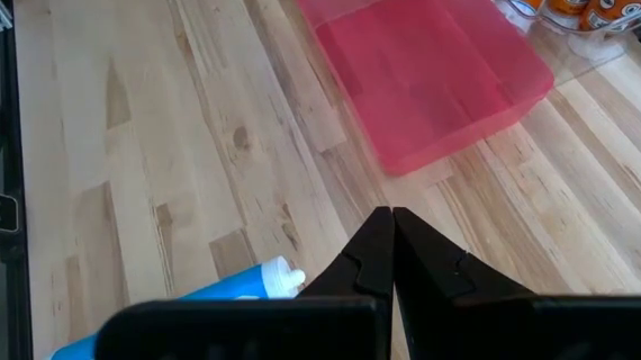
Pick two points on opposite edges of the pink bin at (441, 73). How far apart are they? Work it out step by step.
Actual size ≈ 19.4 cm
Edges: (339, 86), (496, 8)
Size in pixels = √((496 - 339)² + (86 - 8)²) = 175 px
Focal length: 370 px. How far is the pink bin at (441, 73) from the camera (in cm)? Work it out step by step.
Depth = focal length × actual size / size in pixels = 370 × 19.4 / 175 = 41.0 cm
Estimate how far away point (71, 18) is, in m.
0.525
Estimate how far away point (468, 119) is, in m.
0.410
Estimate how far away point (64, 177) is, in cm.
41.9
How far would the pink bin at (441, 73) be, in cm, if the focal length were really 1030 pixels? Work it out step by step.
Depth = focal length × actual size / size in pixels = 1030 × 19.4 / 175 = 114.2 cm
